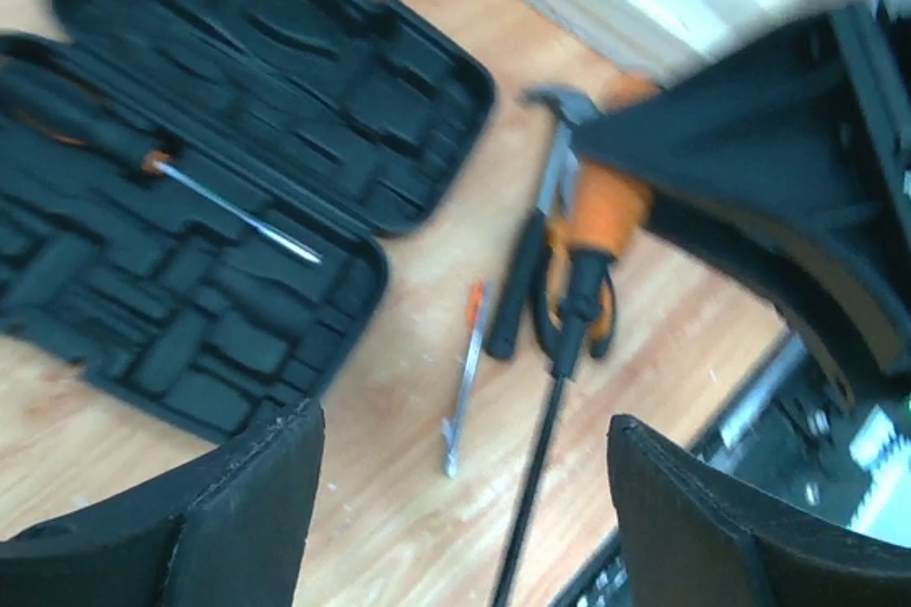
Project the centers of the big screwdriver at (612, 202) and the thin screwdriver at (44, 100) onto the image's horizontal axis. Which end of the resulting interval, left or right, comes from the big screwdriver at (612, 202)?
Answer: right
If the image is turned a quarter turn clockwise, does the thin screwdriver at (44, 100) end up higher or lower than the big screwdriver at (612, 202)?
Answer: higher
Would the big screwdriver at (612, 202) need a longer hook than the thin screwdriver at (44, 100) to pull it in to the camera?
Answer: no
